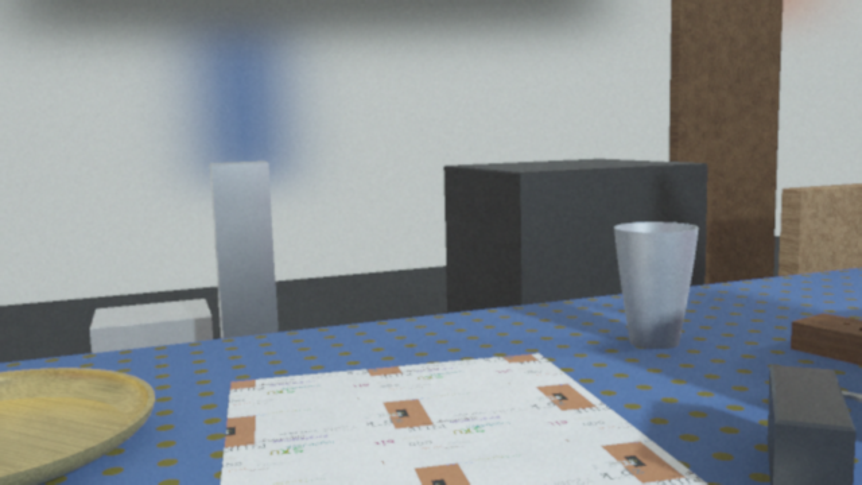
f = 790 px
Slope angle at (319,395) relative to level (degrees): 0
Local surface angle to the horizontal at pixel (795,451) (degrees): 90
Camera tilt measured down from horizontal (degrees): 8
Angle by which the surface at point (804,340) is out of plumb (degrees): 0
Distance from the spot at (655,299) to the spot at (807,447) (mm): 240
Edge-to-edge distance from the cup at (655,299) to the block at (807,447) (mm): 160
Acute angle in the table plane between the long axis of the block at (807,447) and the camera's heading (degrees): 22
